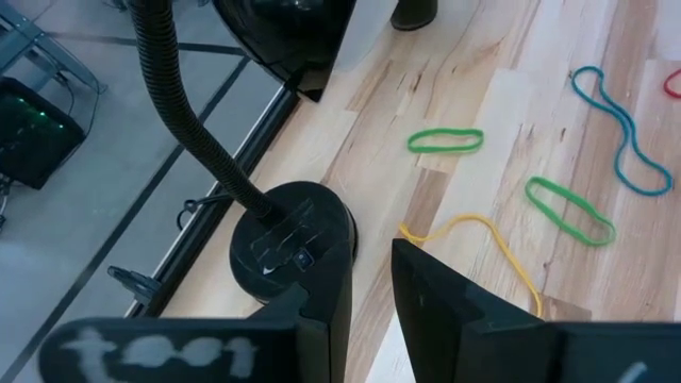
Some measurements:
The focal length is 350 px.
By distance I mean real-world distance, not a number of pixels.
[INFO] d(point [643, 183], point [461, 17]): 11.6 inches
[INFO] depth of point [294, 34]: 5.0 inches
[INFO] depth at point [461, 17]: 17.6 inches
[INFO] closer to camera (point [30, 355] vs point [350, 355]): point [350, 355]
